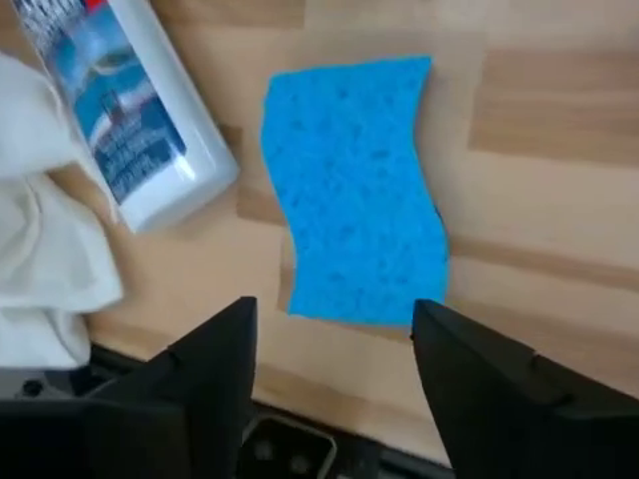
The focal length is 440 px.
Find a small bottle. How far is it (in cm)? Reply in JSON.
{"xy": [125, 113], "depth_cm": 18.5}
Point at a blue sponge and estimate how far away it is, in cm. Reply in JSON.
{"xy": [361, 186], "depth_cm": 17.4}
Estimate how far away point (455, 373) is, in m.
0.081
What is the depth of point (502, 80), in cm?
16.1
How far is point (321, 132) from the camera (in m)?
0.175
